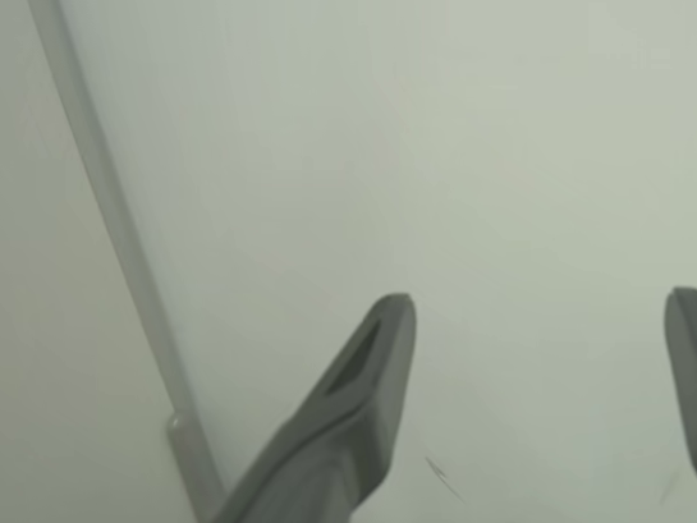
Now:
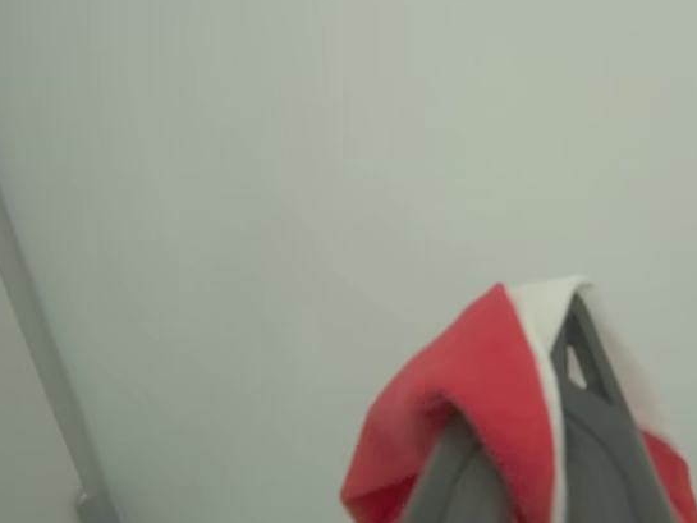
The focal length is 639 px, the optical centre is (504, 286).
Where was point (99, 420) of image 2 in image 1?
[192, 348]
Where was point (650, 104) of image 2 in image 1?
out of view
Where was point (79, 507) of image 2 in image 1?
[171, 431]
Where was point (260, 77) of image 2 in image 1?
out of view
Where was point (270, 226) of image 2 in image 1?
[365, 160]
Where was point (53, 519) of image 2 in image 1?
[146, 442]
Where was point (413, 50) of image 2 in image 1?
out of view
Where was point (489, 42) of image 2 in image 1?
out of view
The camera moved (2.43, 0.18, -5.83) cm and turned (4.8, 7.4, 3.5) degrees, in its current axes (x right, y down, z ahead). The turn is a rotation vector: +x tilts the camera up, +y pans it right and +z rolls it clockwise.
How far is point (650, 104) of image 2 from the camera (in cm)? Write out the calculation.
Same point in image 1: out of view, so can't triangulate
Depth by eye: about 51.9 cm
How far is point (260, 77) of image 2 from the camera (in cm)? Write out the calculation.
Same point in image 1: out of view, so can't triangulate
Depth by eye: about 59.5 cm
